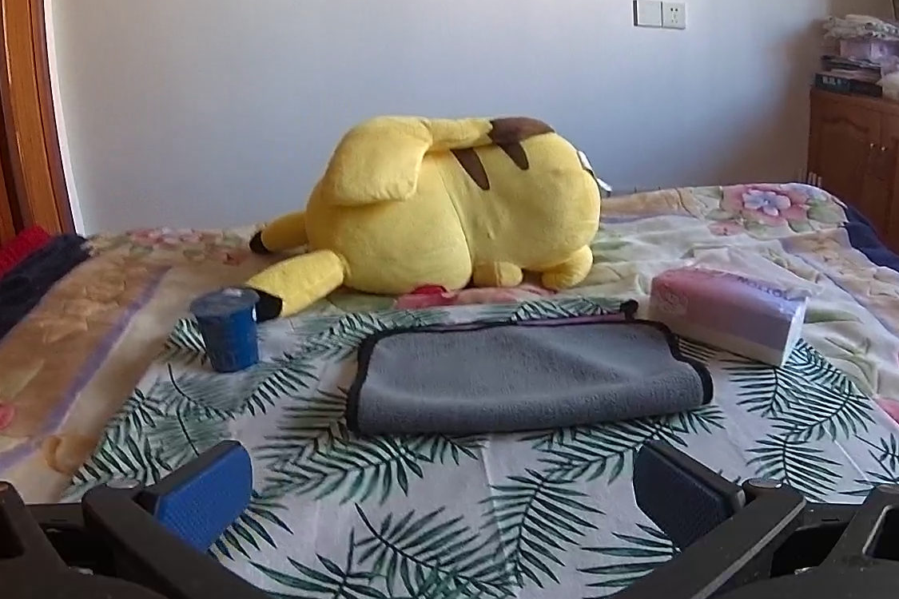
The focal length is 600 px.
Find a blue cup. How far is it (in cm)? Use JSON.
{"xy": [230, 331], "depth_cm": 51.8}
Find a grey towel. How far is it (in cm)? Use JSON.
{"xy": [526, 378], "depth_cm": 48.9}
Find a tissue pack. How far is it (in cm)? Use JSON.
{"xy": [729, 311], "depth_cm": 52.0}
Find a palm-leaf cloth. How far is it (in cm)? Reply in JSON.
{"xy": [410, 522], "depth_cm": 35.5}
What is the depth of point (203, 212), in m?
1.730
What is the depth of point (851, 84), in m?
1.423
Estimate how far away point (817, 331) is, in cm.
59.5
